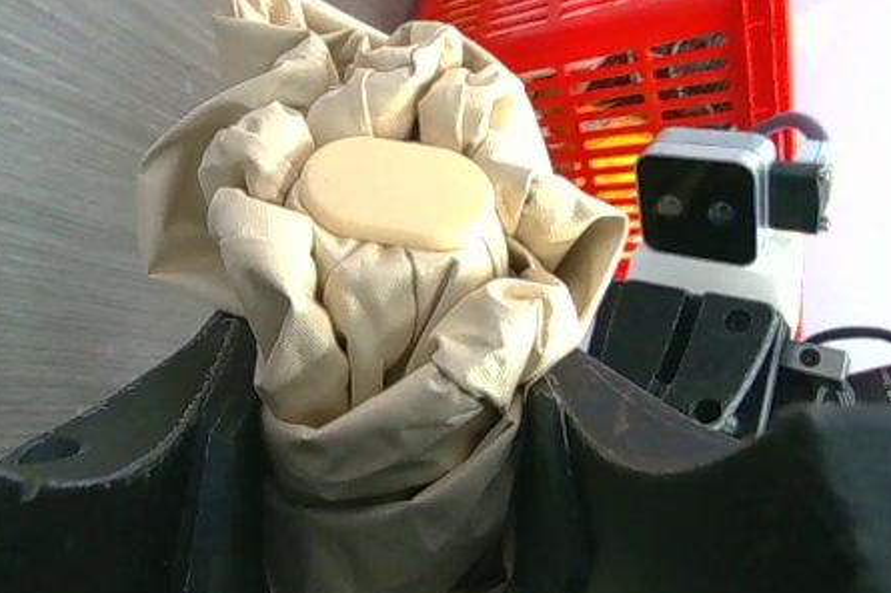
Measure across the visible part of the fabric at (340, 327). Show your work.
True size ≈ 7.9 cm
Edges: (263, 551), (444, 26)
Apparent size = √((444 − 263)² + (551 − 26)²) = 555 px
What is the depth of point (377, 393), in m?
0.095
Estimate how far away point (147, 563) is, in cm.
6.3
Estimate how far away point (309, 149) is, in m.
0.106
